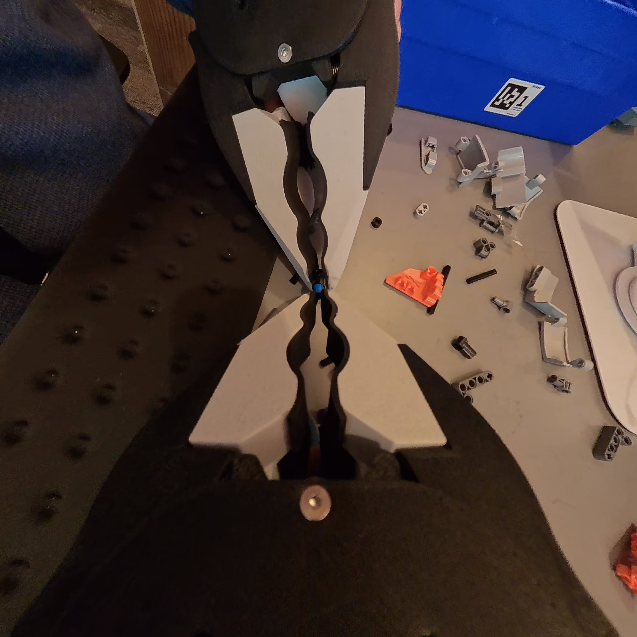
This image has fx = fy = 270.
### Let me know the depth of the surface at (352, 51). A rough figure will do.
4 in

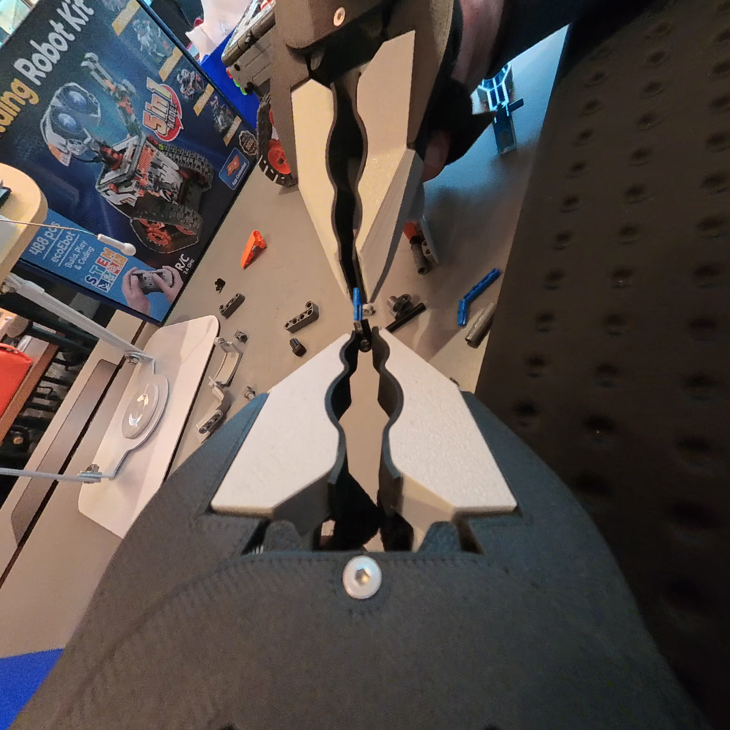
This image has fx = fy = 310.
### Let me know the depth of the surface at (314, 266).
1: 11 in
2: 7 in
1

